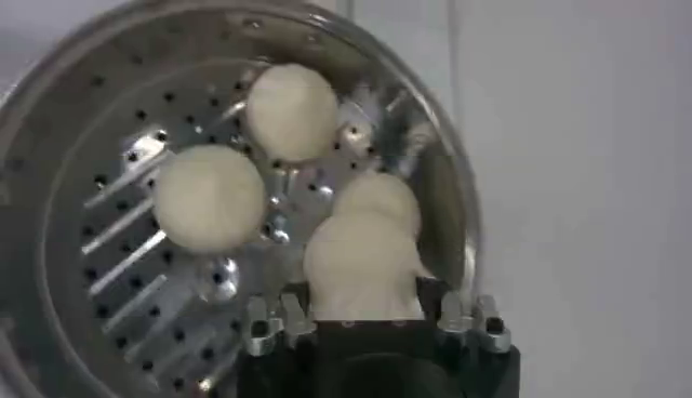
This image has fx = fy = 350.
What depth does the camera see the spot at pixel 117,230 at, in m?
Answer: 0.24 meters.
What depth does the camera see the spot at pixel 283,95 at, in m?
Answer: 0.25 meters.
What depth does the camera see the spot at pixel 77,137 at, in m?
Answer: 0.23 meters.
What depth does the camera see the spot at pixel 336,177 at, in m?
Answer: 0.30 meters.
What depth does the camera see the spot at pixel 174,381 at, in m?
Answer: 0.23 meters.
